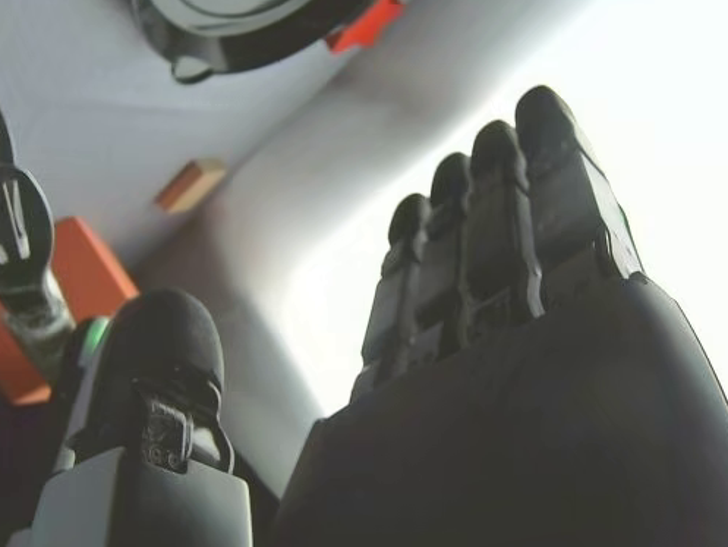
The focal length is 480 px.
**Question:** How far from pixel x=608, y=122 is pixel x=141, y=263 (mm)?
**Answer:** Approx. 546mm.

**Question:** Depth-wise, which is further back, pixel x=141, y=263 or pixel x=680, y=151?
**Answer:** Pixel x=141, y=263.

**Question:** At what distance from the camera does pixel x=172, y=213 appear (mm)?
**Answer:** Approx. 531mm.

**Question:** What's the 3D distance pixel x=680, y=151 to pixel x=172, y=213 (mm)?
**Answer:** Approx. 489mm.

